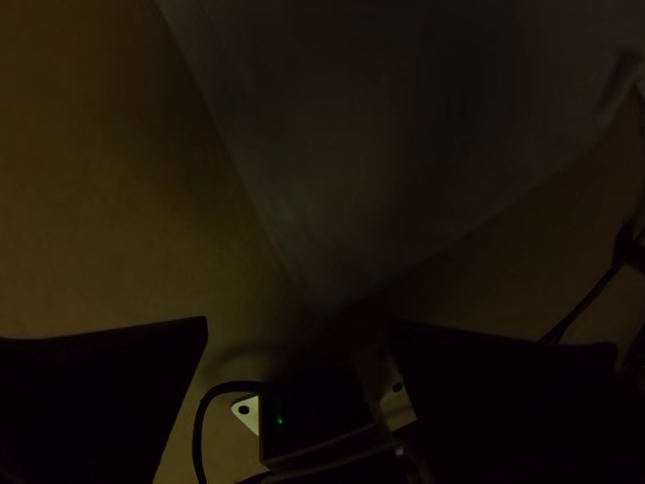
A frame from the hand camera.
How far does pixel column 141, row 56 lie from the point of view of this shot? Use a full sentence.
The distance between the lens and pixel column 141, row 56 is 4.2in.
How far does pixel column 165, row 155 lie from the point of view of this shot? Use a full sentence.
The distance between the lens and pixel column 165, row 155 is 4.9in.
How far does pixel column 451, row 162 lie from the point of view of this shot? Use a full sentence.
The distance between the lens and pixel column 451, row 162 is 6.0in.
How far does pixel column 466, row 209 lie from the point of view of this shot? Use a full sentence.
The distance between the lens and pixel column 466, row 209 is 6.4in.
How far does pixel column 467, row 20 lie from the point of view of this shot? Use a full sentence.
The distance between the lens and pixel column 467, row 20 is 4.9in.
